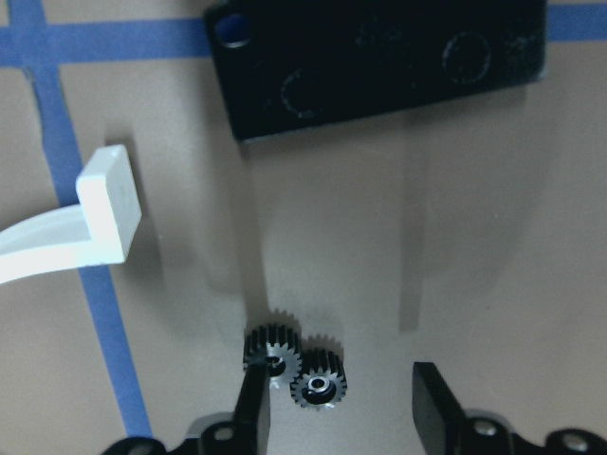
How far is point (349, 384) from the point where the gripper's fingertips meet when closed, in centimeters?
1.4

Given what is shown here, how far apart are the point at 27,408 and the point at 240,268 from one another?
0.10 m

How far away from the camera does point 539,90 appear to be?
0.429ft

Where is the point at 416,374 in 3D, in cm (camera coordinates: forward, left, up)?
(14.7, -3.7, -5.0)

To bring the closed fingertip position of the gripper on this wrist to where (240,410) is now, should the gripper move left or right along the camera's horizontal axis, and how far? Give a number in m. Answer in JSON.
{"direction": "left", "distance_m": 0.031}

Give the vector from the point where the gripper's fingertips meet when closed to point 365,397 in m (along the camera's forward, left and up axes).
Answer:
(0.017, -0.012, -0.011)

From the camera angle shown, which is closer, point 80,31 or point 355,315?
point 80,31

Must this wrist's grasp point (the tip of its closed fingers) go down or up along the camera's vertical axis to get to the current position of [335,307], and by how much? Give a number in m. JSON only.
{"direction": "up", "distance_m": 0.030}

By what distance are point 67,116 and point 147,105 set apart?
0.02 m

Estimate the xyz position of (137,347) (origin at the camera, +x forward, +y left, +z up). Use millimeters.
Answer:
(157, 61, -43)

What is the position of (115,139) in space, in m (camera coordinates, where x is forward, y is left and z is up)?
(0.126, 0.055, 0.025)

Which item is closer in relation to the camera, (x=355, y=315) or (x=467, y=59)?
(x=467, y=59)

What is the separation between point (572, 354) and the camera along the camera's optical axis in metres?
0.18

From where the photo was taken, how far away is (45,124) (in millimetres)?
122

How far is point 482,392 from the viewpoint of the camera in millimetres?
183

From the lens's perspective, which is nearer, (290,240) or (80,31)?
(80,31)

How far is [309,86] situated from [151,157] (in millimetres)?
52

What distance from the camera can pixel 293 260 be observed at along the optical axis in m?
0.15

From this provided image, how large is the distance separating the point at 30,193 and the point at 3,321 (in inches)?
1.97

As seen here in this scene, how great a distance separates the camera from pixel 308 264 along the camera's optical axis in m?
0.15

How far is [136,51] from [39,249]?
5.7cm

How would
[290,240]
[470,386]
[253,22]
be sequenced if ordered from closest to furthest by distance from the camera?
[253,22] < [290,240] < [470,386]

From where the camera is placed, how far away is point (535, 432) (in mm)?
197

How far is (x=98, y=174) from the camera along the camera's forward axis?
10.6 centimetres

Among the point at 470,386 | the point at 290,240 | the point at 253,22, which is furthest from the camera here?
the point at 470,386

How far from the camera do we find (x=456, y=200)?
0.14 m

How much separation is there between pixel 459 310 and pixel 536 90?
80 mm
